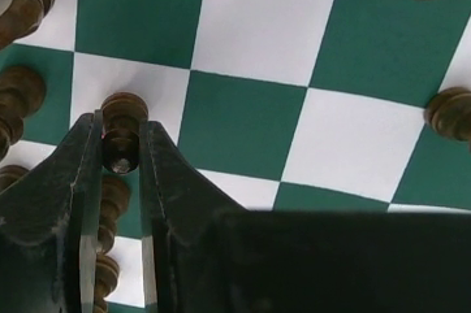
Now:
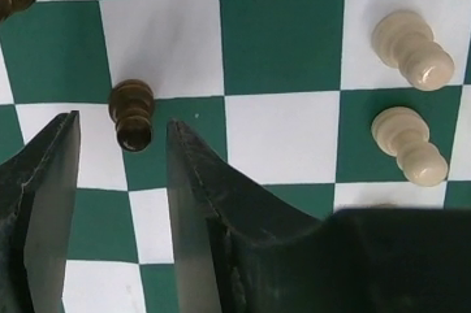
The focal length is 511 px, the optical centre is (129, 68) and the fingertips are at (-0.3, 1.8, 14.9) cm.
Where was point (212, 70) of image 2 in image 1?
out of view
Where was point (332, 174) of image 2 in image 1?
out of view
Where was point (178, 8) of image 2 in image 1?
out of view
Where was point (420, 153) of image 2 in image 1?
out of view
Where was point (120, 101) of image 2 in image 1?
[450, 109]
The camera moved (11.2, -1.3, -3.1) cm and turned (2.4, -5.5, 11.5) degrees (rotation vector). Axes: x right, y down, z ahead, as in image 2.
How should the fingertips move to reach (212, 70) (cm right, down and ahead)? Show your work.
Match in image 1: out of view, so can't triangulate
Depth by eye ~ 16.6 cm
Right of the camera = (x - centre x) * depth / focal length = (212 - 129) * 16.6 / 511 = 2.7 cm
Down from the camera = (y - centre y) * depth / focal length = (70 - 68) * 16.6 / 511 = 0.1 cm
Offset = (right, down, depth) - fingertips = (2.7, 0.1, 16.6) - (-0.3, 1.8, 14.9) = (3.0, -1.7, 1.7) cm
Would closing now pinch that exact spot? no
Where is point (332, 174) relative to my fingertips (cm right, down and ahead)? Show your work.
Match in image 1: out of view, so can't triangulate
Depth by eye ~ 17.7 cm
Right of the camera = (x - centre x) * depth / focal length = (332 - 129) * 17.7 / 511 = 7.0 cm
Down from the camera = (y - centre y) * depth / focal length = (174 - 68) * 17.7 / 511 = 3.7 cm
Offset = (right, down, depth) - fingertips = (7.0, 3.7, 17.7) - (-0.3, 1.8, 14.9) = (7.3, 1.9, 2.8) cm
Would closing now pinch that exact spot? no
